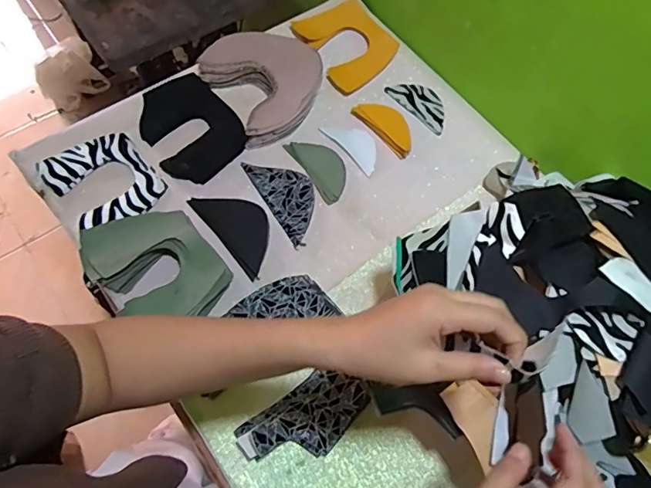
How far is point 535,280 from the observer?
0.501 m

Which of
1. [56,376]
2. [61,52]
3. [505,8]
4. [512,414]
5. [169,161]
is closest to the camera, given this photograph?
[56,376]

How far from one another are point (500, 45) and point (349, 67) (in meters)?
0.235

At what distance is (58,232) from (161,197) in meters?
0.906

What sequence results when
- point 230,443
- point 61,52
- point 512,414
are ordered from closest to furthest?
point 512,414, point 230,443, point 61,52

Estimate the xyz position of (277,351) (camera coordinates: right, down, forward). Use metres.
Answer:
(-0.033, 0.074, 0.342)

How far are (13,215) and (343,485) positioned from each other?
130.3 centimetres

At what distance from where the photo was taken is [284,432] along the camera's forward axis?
544mm

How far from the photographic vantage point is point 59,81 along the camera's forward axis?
1509 mm

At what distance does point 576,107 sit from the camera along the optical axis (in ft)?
2.071

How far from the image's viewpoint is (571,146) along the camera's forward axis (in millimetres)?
668

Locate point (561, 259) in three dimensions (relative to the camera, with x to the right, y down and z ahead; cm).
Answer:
(23.2, 1.6, 49.0)

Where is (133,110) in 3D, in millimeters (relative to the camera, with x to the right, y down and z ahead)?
(-284, -198, 735)

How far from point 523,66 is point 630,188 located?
0.748 ft

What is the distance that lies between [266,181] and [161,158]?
15.8cm

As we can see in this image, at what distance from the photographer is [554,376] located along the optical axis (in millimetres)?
460

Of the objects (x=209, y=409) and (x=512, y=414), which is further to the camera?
(x=209, y=409)

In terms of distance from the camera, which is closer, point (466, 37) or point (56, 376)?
point (56, 376)

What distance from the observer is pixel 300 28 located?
31.71 inches

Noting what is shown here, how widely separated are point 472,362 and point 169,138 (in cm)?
58.1

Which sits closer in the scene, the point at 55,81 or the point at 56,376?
the point at 56,376

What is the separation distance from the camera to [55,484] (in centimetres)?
25.6

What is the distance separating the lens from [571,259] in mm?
485
